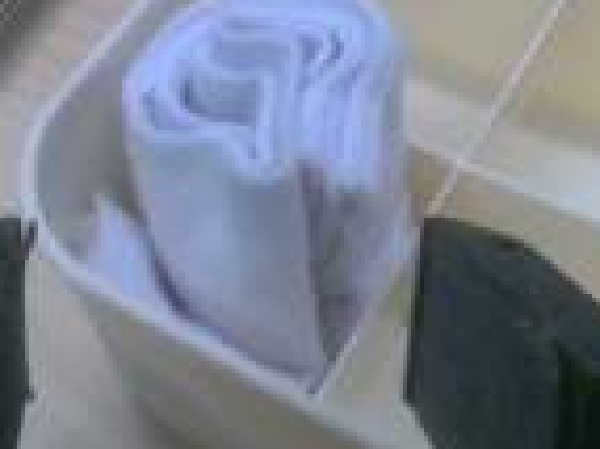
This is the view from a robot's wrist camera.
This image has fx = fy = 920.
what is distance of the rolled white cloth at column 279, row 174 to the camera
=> 14.2 cm.
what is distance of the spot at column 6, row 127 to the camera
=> 24.1 cm.
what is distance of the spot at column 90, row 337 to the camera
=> 21.3 cm.
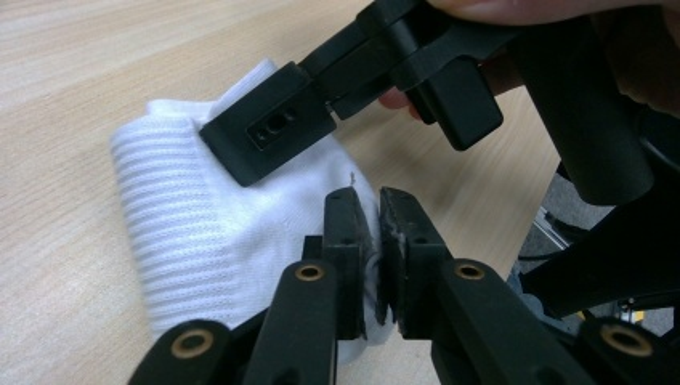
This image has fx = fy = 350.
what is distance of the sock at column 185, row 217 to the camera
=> 10.9 cm.
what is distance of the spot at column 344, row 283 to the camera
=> 7.6 cm.
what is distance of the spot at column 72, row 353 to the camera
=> 10.0 cm.
